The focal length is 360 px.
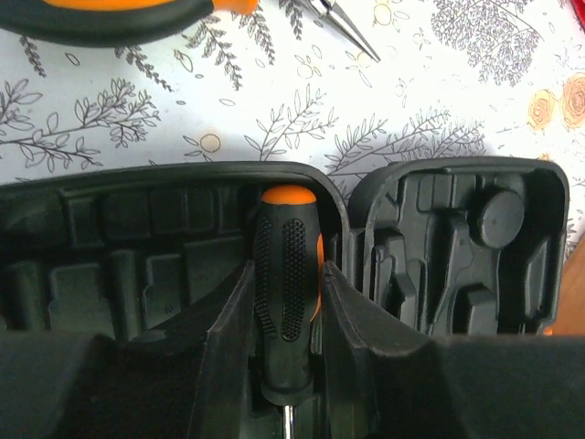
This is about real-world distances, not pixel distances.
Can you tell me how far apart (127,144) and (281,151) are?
66 mm

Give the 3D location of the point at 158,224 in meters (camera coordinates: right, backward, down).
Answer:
(-0.053, -0.137, 0.000)

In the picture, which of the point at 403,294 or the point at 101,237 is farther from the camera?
the point at 403,294

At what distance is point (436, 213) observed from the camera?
7.68 inches

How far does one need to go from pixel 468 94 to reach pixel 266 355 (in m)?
0.183

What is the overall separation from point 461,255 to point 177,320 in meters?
0.169

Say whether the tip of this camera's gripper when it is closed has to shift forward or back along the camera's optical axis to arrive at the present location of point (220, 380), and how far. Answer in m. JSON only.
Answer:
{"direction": "back", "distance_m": 0.081}

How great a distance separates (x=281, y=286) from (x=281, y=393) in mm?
50

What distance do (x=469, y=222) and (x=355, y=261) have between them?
88mm

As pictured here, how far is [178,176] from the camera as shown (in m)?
0.131

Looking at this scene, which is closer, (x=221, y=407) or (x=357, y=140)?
(x=221, y=407)

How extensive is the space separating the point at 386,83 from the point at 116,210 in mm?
141

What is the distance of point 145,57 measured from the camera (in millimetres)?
136

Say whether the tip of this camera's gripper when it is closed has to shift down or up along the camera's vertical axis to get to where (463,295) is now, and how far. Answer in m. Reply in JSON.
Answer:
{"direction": "down", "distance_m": 0.023}

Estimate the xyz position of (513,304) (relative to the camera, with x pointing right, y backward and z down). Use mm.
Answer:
(139, -224, 51)

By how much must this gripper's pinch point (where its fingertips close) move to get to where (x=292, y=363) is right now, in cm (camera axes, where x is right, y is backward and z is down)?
(0.3, -0.1, 4.0)

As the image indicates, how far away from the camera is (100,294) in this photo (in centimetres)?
13.2

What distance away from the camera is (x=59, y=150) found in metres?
0.130

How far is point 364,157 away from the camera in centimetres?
18.6

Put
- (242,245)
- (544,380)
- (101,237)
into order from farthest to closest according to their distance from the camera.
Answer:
(242,245) → (101,237) → (544,380)

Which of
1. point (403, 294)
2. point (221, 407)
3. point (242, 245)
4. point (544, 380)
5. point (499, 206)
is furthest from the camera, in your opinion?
point (499, 206)

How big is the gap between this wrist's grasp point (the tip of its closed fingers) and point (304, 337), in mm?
30

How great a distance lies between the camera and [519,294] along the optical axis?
220 mm

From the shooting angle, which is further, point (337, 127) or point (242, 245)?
point (337, 127)

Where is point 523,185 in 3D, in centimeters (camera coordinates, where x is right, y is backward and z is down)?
(13.9, -21.3, -2.4)

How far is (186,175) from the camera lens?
13.2cm

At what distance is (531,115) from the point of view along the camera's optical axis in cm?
23.3
